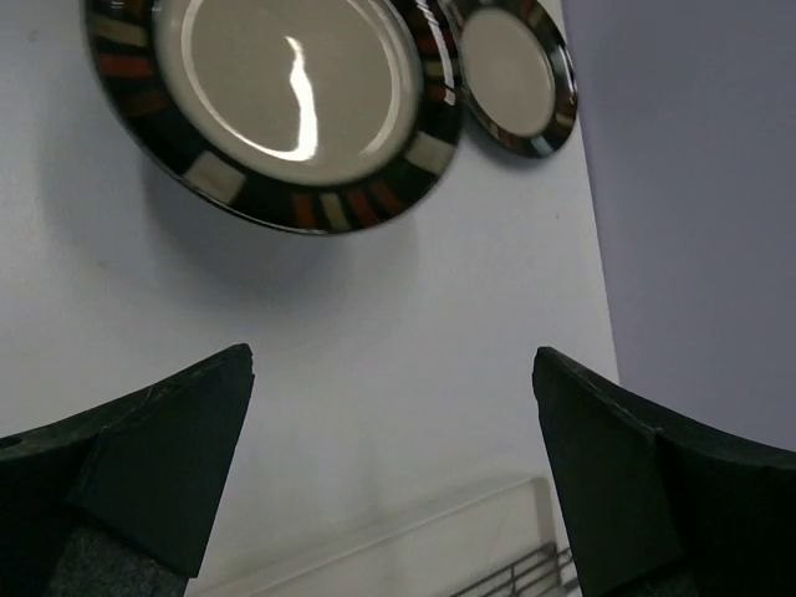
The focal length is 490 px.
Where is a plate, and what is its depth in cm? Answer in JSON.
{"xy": [307, 115], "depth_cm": 30.5}
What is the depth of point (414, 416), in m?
0.473
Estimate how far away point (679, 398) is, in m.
0.612
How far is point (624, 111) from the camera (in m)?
0.632
